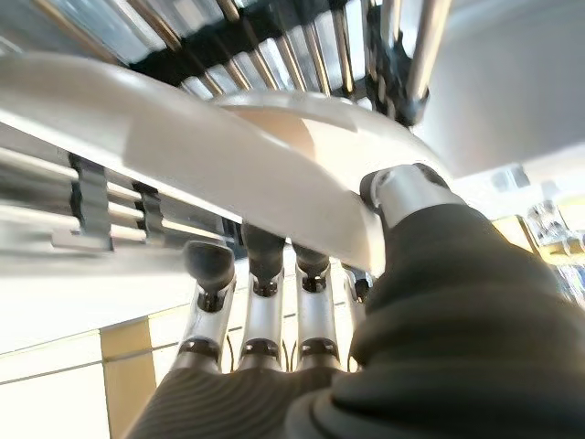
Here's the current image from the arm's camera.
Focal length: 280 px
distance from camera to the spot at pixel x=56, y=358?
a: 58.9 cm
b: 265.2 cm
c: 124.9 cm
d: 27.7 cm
a
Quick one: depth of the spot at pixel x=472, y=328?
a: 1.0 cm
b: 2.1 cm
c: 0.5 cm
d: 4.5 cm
d
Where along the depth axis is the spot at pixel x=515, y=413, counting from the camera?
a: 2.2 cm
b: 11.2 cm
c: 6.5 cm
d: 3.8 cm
d
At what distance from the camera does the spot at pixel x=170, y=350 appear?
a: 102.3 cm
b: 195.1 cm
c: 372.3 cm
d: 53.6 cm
d
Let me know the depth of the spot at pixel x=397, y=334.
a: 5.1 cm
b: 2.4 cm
a
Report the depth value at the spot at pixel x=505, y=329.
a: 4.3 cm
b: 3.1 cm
a
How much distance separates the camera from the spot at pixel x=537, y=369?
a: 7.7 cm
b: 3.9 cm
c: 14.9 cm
b
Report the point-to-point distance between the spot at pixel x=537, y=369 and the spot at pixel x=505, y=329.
0.6 cm
